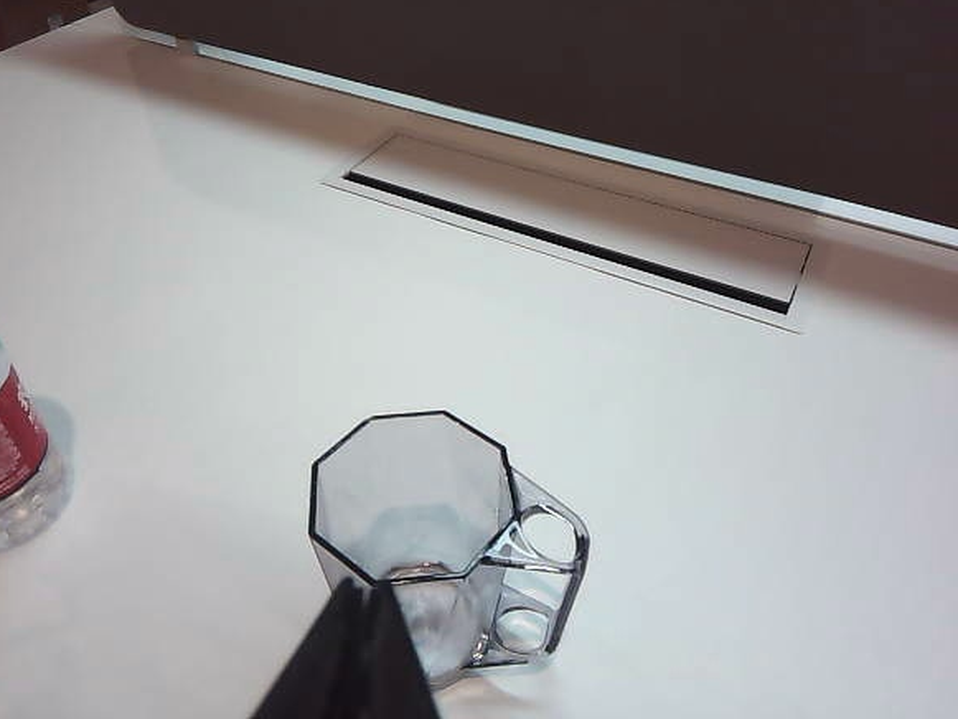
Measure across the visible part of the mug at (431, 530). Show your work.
Physical span ≈ 12.9 cm
Edge pixels: (341, 441), (552, 649)
Span in the image = √((552 - 341)² + (649 - 441)²) = 296 px
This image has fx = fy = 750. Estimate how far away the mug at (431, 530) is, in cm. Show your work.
Depth = focal length · physical span / span in the image = 750 · 12.9 / 296 = 32.7 cm
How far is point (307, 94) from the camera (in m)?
0.788
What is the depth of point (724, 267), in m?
0.555
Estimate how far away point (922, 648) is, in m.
0.339
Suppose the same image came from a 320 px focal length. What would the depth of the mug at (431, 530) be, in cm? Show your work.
Depth = focal length · physical span / span in the image = 320 · 12.9 / 296 = 13.9 cm
